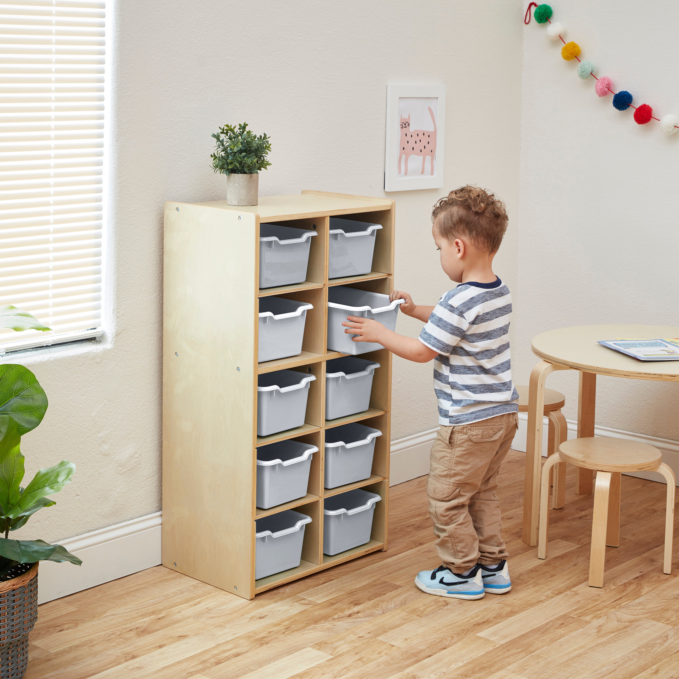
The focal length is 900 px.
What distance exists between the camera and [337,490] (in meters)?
2.64

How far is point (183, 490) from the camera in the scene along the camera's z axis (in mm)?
2588

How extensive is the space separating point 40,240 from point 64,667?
1.06 m

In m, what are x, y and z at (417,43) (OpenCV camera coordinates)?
(0.28, -1.07, 3.27)

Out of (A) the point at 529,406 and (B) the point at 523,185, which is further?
(B) the point at 523,185

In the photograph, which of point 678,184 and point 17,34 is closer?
point 17,34

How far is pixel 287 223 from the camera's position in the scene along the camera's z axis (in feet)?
8.59

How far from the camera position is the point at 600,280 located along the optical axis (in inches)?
141

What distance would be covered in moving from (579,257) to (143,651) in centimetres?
233

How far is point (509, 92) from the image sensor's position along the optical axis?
12.1 feet

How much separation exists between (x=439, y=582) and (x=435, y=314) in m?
0.76

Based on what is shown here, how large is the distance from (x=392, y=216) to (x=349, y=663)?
124 cm

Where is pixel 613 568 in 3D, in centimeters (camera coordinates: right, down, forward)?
(82, 69, 270)

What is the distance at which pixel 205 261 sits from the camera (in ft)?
7.91

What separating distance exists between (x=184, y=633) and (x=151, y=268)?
3.27 ft

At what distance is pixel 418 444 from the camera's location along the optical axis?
3.52 m

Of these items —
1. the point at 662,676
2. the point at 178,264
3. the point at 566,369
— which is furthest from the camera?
the point at 566,369

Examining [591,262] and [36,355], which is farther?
[591,262]

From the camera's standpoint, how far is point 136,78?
2439mm

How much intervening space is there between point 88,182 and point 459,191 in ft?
3.26

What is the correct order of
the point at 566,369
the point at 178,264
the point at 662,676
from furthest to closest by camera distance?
the point at 566,369, the point at 178,264, the point at 662,676

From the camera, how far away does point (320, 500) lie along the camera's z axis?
8.53 feet

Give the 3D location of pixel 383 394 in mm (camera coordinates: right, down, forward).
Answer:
(135, 168, 2727)
